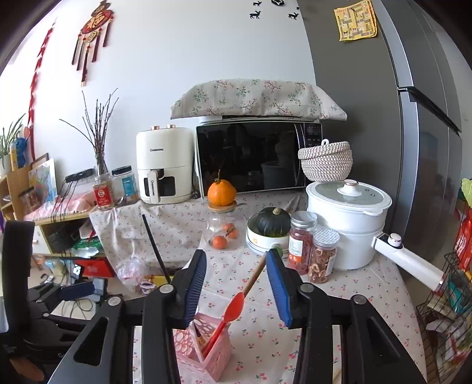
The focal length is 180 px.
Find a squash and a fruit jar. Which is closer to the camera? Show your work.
Squash: at (221, 193), depth ≈ 48.6 cm
Fruit jar: at (302, 221), depth ≈ 35.6 cm
Comparison: 35.6 < 48.6
Closer to the camera: fruit jar
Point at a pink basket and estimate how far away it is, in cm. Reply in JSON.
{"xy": [223, 352], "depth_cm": 19.9}
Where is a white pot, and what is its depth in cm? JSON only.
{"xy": [350, 207], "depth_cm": 31.8}
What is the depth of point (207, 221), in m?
0.519
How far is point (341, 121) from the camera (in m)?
0.659
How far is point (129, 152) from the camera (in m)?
0.800
